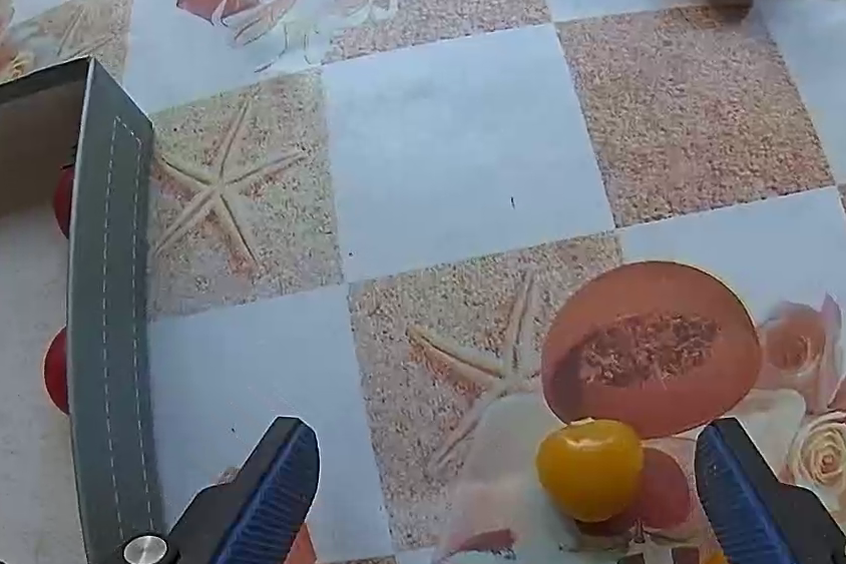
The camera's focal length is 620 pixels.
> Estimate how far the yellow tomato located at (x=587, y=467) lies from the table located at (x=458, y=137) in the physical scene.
8.6 centimetres
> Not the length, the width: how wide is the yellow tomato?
2.1 centimetres
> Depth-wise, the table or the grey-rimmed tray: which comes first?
the grey-rimmed tray
